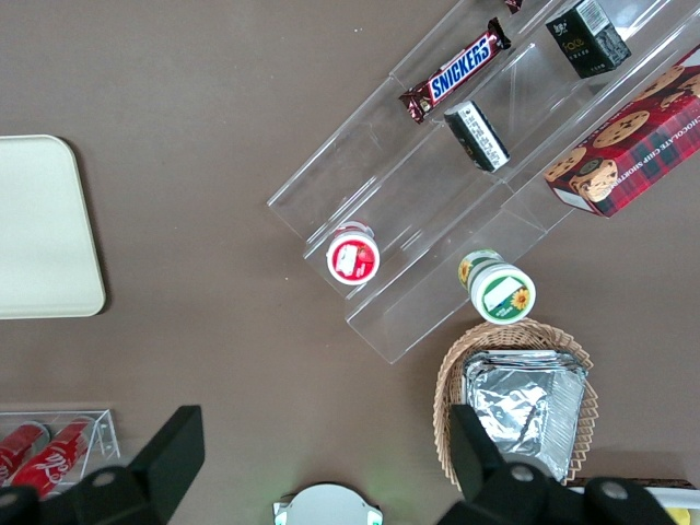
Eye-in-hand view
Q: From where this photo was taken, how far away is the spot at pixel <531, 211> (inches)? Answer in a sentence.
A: In camera coordinates, the spot at pixel <531, 211> has a depth of 18.6 inches.
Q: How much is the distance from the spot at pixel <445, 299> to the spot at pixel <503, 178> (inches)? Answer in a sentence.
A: Measured in 3D, the distance from the spot at pixel <445, 299> to the spot at pixel <503, 178> is 6.1 inches.
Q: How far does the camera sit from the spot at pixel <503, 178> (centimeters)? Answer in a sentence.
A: The estimated depth of the spot at pixel <503, 178> from the camera is 47.1 centimeters.
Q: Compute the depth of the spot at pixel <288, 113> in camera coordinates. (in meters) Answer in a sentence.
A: The spot at pixel <288, 113> sits 0.557 meters from the camera.
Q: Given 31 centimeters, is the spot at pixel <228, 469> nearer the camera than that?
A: no
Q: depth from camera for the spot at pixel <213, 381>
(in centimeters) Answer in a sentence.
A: In camera coordinates, the spot at pixel <213, 381> has a depth of 66.7 centimeters.
